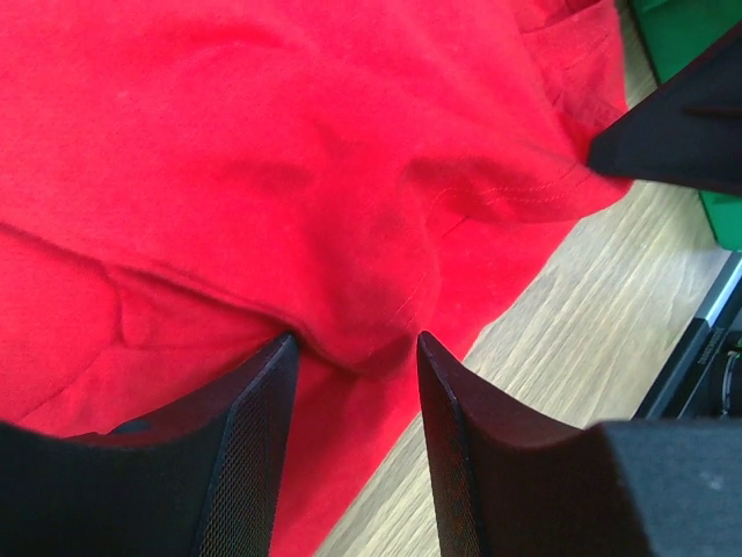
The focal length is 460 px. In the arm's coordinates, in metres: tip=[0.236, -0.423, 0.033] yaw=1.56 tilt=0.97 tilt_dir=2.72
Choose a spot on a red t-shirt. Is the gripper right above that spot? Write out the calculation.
Red t-shirt: pixel (348, 209)
Where the gripper would land: (351, 340)
Gap right in the picture ≈ -0.003 m
Gap up in the picture ≈ 0.043 m
Picture right, in the arm's axes = (cos(yaw), sin(yaw)) = (cos(1.56), sin(1.56)) = (0.011, 1.000)
Picture up, in the arm's axes = (-sin(yaw), cos(yaw)) = (-1.000, 0.011)
Move = gap right × picture right + gap up × picture up = -0.003 × (0.011, 1.000) + 0.043 × (-1.000, 0.011) = (-0.043, -0.003) m
Goal = tip + move = (0.236, -0.423) + (-0.043, -0.003) = (0.193, -0.426) m
Length of the move = √((-0.043)² + (-0.003)²) = 0.043 m
Lined up (within 0.02 m)? 0.043 ≥ 0.02, so no
